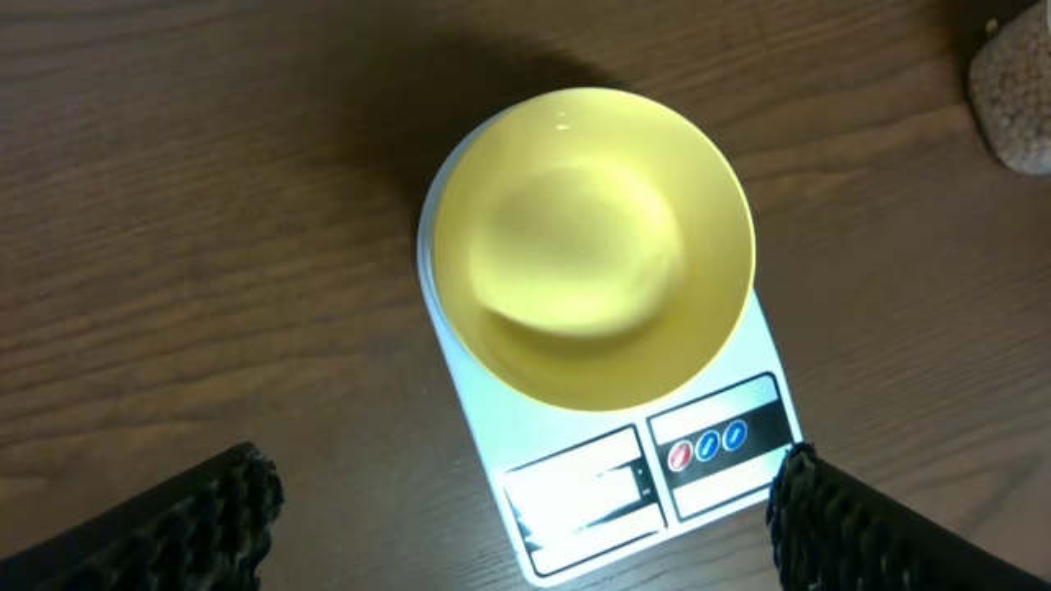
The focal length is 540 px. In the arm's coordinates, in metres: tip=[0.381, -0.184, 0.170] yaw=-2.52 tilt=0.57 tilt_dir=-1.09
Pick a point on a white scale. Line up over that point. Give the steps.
White scale: pixel (611, 481)
Where the gripper would land: (497, 404)
Gap right in the picture ≈ 0.055 m
Gap up in the picture ≈ -0.037 m
Picture right, in the arm's axes = (cos(yaw), sin(yaw)) = (cos(-2.52), sin(-2.52)) = (-0.813, -0.582)
Picture up, in the arm's axes = (-sin(yaw), cos(yaw)) = (0.582, -0.813)
Move = gap right × picture right + gap up × picture up = 0.055 × (-0.813, -0.582) + (-0.037) × (0.582, -0.813) = (-0.066, -0.002) m
Goal = tip + move = (0.381, -0.184) + (-0.066, -0.002) = (0.315, -0.186) m
Length of the move = √((-0.066)² + (-0.002)²) = 0.066 m
Lined up to begin with (within 0.02 m)? 0.066 ≥ 0.02, so no
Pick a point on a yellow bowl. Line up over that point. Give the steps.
Yellow bowl: pixel (593, 251)
Where the gripper would land: (497, 404)
Gap right in the picture ≈ 0.040 m
Gap up in the picture ≈ 0.068 m
Picture right, in the arm's axes = (cos(yaw), sin(yaw)) = (cos(-2.52), sin(-2.52)) = (-0.813, -0.582)
Picture up, in the arm's axes = (-sin(yaw), cos(yaw)) = (0.582, -0.813)
Move = gap right × picture right + gap up × picture up = 0.040 × (-0.813, -0.582) + 0.068 × (0.582, -0.813) = (0.007, -0.079) m
Goal = tip + move = (0.381, -0.184) + (0.007, -0.079) = (0.388, -0.263) m
Length of the move = √(0.007² + (-0.079)²) = 0.079 m
Lined up to begin with (within 0.02 m)? 0.079 ≥ 0.02, so no
